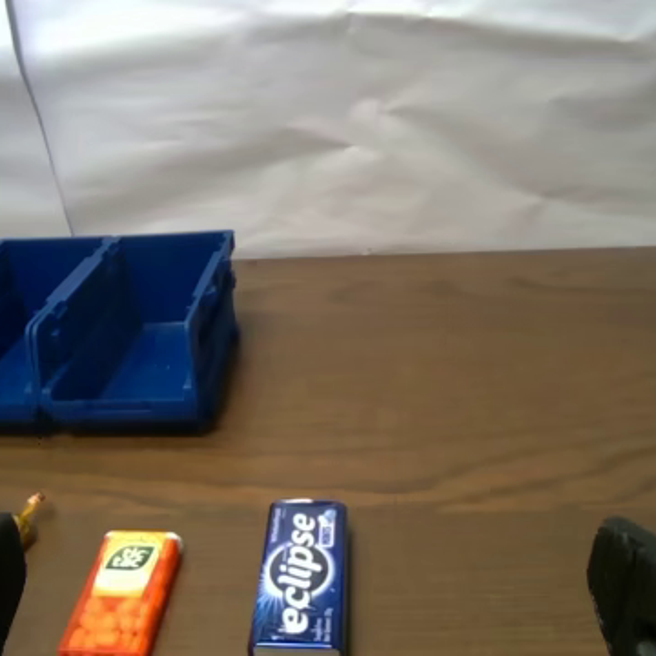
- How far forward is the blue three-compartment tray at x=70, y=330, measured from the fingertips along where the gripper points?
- Approx. 26.5cm.
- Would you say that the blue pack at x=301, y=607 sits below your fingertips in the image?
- Yes.
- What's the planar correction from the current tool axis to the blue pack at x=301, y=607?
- 0.6cm to the left / 14.3cm down.
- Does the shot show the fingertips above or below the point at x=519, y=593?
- Above.
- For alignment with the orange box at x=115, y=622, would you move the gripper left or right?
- Left.
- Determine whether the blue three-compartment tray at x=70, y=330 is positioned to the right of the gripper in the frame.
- No.
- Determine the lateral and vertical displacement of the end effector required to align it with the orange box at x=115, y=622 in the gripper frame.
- 8.6cm to the left / 15.6cm down.
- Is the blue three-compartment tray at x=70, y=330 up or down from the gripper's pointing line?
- Down.
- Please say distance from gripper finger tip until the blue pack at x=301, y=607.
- Approx. 16.9cm.
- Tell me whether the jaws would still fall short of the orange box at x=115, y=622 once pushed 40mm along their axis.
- Yes.
